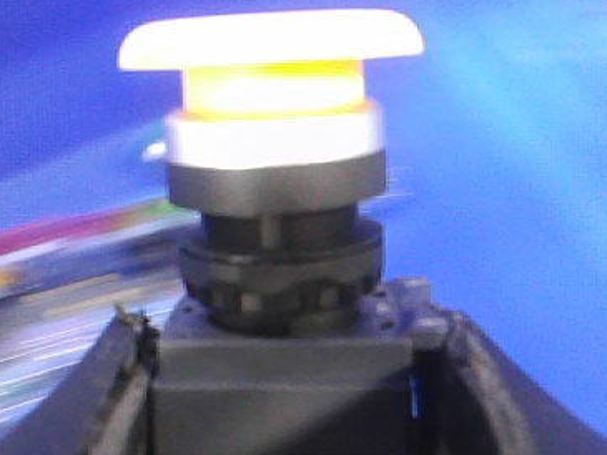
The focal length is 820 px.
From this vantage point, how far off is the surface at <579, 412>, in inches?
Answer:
10.4 inches
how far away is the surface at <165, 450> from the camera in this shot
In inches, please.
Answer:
4.0 inches
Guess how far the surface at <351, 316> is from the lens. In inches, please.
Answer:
4.3 inches
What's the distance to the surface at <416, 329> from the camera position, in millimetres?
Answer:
105 millimetres
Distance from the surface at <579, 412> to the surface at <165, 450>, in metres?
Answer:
0.194 metres
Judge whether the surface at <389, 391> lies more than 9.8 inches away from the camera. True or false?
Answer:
False
